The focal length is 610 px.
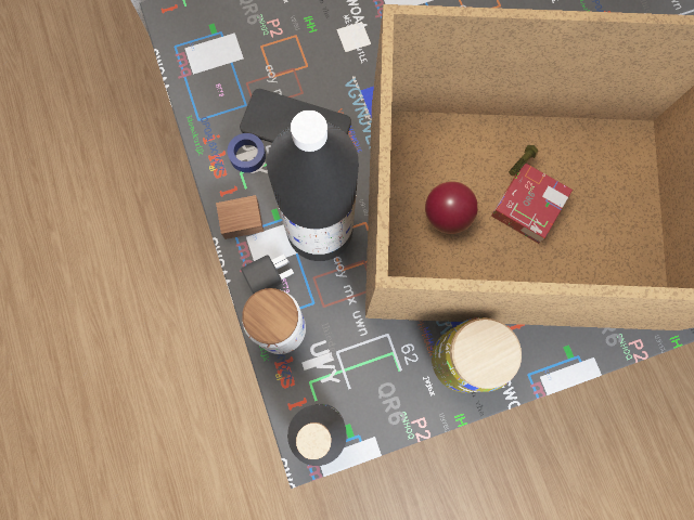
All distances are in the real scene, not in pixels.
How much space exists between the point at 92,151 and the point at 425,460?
1.067m

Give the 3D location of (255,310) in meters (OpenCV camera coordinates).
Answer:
(-0.099, 0.054, 0.654)

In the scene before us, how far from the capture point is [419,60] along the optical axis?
2.348 feet

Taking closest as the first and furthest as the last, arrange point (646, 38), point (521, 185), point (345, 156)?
point (345, 156), point (646, 38), point (521, 185)

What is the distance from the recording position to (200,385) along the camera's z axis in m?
1.353

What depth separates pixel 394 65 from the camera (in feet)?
2.392

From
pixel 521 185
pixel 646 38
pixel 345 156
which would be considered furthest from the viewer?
pixel 521 185

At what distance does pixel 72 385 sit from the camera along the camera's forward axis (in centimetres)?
134.9

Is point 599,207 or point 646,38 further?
point 599,207

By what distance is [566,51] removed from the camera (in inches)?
27.11

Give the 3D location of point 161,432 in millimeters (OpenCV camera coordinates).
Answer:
(-408, 379, 1329)

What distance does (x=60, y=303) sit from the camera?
138.9 centimetres

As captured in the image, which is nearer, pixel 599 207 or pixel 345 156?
pixel 345 156

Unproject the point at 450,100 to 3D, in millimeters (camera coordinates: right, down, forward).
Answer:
(137, -212, 808)

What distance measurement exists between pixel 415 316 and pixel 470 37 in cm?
32.9

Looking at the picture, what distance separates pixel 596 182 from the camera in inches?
32.46

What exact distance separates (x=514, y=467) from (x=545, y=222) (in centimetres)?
74.5

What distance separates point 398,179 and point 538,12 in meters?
0.271

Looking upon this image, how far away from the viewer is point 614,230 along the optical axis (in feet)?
2.657

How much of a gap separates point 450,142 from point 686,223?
31.0cm

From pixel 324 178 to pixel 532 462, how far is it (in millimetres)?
1026

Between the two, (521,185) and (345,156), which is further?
(521,185)

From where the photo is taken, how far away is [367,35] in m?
0.872
